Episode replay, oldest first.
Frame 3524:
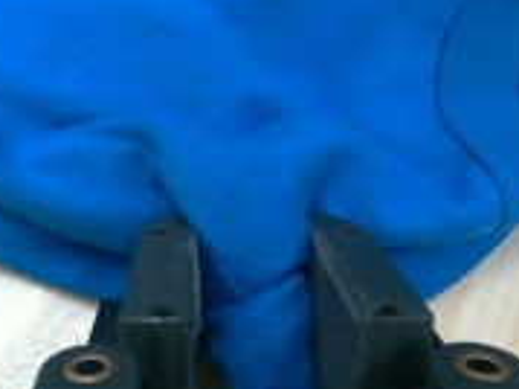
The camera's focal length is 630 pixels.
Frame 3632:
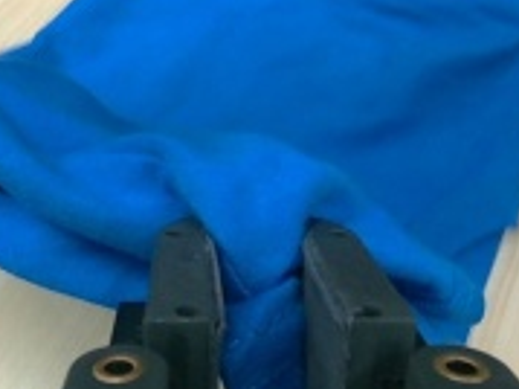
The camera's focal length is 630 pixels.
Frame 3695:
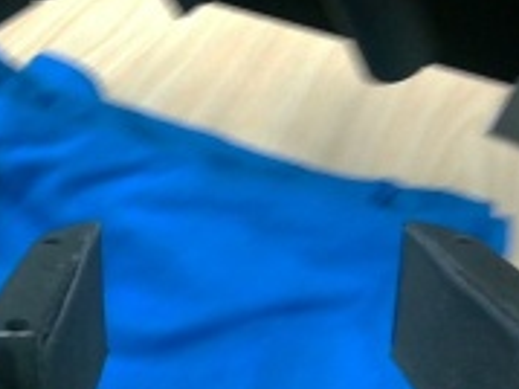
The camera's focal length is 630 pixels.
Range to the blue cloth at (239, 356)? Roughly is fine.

196 mm

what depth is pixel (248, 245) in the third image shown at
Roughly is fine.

225 mm

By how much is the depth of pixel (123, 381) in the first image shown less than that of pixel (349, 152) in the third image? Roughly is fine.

198 mm

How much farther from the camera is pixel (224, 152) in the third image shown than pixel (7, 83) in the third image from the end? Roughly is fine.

137 mm

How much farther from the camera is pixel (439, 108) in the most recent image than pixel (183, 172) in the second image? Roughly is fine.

180 mm

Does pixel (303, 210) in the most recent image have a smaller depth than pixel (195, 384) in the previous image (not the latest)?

no

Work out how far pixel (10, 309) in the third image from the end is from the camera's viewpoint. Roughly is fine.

108 mm

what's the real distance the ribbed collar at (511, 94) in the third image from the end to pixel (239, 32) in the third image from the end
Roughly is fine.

59 mm

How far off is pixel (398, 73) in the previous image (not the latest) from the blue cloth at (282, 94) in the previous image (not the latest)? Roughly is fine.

49 mm

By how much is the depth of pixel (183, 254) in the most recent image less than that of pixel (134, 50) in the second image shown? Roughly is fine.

64 mm

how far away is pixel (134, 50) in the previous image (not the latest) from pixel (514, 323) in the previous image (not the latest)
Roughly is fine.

190 mm

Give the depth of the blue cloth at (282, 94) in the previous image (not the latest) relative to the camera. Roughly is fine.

266 mm

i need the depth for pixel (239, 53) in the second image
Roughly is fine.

282 mm

